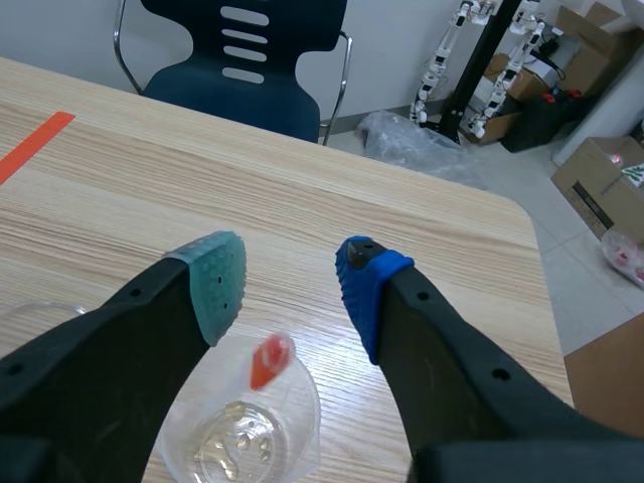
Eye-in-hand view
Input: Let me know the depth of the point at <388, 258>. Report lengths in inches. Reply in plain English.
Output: The z-distance from the camera to the point at <388, 258> is 3.8 in.
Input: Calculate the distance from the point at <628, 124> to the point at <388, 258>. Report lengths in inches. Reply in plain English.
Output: The actual distance between the point at <628, 124> and the point at <388, 258> is close to 81.4 in.
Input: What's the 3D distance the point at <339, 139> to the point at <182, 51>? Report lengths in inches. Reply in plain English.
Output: The point at <182, 51> lies at a distance from the point at <339, 139> of about 28.6 in.
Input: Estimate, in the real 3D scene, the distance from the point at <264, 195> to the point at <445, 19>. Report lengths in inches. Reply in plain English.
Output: The point at <445, 19> lies at a distance from the point at <264, 195> of about 55.2 in.
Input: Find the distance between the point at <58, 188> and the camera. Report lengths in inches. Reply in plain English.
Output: The camera is separated from the point at <58, 188> by 14.0 in.
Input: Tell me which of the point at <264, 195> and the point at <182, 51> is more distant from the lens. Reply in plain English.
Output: Out of the point at <264, 195> and the point at <182, 51>, the one further from the camera is the point at <182, 51>.
